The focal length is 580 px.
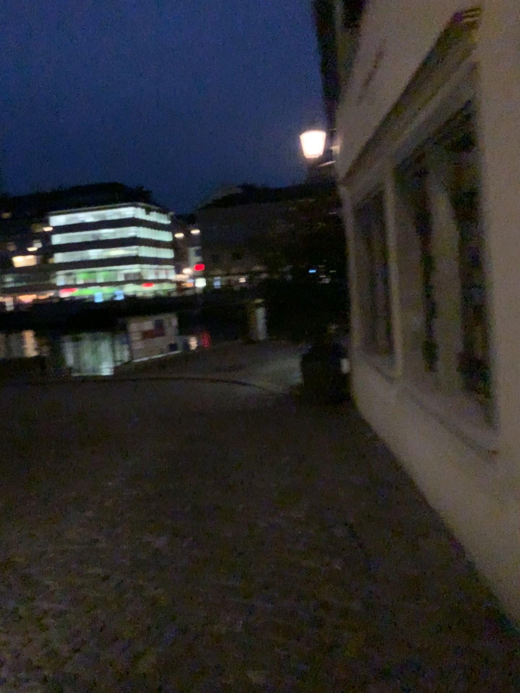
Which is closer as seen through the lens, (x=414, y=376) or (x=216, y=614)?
(x=216, y=614)

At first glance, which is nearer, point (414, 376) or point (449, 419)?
point (449, 419)

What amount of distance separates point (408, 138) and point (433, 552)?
2382 mm

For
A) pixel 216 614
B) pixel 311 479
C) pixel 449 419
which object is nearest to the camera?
pixel 216 614

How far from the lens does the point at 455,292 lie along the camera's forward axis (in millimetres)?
3484

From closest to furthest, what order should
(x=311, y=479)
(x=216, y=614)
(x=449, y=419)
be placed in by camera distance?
(x=216, y=614) < (x=449, y=419) < (x=311, y=479)

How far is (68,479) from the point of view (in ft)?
15.0

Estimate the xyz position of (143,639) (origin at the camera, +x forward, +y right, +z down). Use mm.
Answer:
(2346, -467, 1215)

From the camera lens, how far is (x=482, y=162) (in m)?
2.37

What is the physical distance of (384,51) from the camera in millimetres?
4113

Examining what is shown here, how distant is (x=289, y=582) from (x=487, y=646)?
0.92 metres

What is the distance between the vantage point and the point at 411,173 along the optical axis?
3871 mm

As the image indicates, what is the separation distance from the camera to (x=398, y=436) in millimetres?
4762

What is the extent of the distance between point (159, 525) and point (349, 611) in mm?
1452

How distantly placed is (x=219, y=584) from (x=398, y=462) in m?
2.22

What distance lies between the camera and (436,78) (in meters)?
2.88

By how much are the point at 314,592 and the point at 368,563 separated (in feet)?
1.31

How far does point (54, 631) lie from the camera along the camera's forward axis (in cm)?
244

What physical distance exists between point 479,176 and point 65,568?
2.88 m

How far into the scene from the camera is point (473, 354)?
3127 millimetres

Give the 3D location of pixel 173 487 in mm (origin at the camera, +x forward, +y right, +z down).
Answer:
(4234, -625, 1085)

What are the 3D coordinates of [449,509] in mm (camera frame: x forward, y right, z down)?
(3270, 1076, 960)
